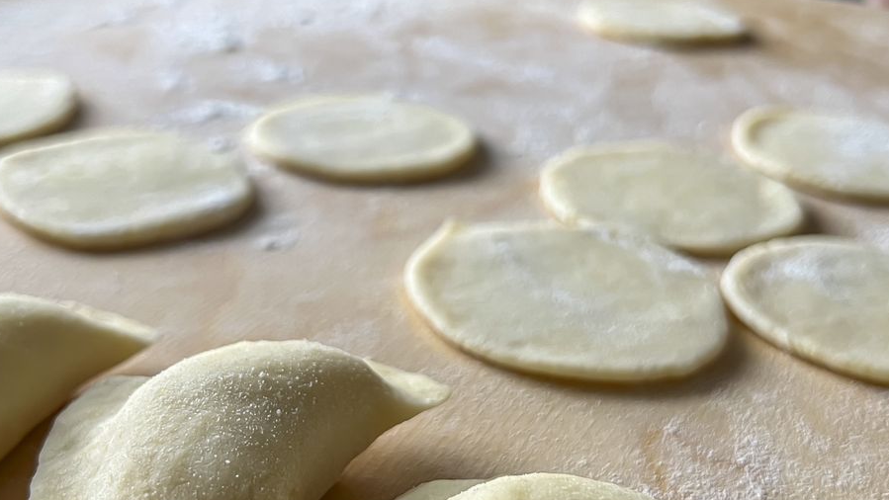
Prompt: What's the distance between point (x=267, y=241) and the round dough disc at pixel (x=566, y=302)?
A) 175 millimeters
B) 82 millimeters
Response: B

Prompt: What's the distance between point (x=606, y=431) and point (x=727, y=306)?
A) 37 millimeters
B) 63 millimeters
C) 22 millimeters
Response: B

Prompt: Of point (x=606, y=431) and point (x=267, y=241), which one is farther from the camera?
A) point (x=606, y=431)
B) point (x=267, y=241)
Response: B

